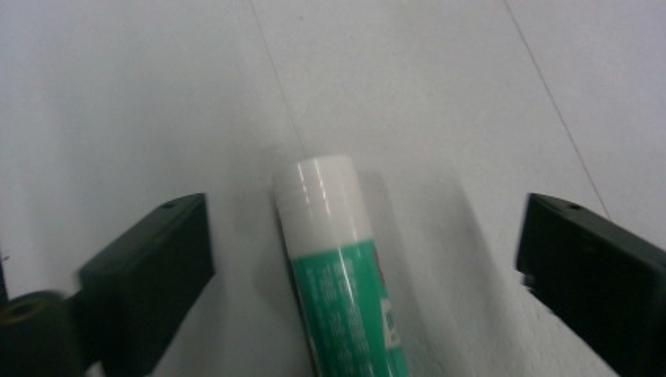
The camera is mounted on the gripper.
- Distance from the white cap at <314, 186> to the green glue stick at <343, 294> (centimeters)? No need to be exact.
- About 3 centimeters.
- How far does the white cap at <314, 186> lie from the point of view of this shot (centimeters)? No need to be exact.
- Maybe 10 centimeters.
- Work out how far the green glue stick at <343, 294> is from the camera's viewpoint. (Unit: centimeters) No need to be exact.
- The camera is 9 centimeters from the green glue stick at <343, 294>.
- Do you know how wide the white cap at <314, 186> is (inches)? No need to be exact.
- About 1 inch.
